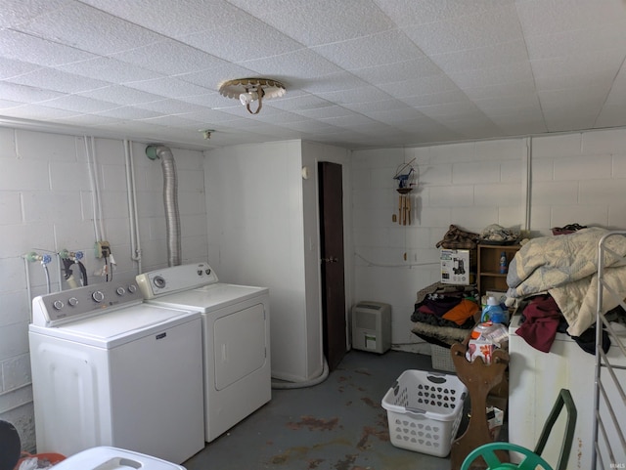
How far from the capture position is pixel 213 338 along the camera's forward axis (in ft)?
9.16

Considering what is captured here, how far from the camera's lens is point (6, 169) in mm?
2553

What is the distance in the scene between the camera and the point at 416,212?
166 inches

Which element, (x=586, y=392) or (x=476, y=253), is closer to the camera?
(x=586, y=392)

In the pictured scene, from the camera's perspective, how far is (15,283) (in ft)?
8.54

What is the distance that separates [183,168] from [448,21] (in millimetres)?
2954

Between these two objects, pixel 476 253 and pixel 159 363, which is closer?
pixel 159 363

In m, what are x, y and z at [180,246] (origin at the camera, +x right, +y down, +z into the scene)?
(-1.11, 0.10, 3.58)

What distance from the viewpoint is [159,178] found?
3.55 m

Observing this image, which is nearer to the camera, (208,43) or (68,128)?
(208,43)

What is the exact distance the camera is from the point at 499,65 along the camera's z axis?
165cm

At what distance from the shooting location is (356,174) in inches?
176

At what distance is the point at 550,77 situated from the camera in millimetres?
1832

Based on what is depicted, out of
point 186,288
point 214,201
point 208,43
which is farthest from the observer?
point 214,201

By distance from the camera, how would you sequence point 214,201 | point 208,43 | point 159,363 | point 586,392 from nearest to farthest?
point 208,43
point 586,392
point 159,363
point 214,201

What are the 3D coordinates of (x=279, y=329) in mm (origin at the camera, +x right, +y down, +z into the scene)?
(-293, 824, 3713)

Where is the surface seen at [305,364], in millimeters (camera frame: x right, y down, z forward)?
(-62, 1104, 3629)

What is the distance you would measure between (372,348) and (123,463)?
113 inches

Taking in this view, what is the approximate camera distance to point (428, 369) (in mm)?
3893

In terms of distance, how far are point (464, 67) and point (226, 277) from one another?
287 cm

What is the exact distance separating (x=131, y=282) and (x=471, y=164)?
10.0 feet

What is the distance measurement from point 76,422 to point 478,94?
276 cm

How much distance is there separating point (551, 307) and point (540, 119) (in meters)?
1.44
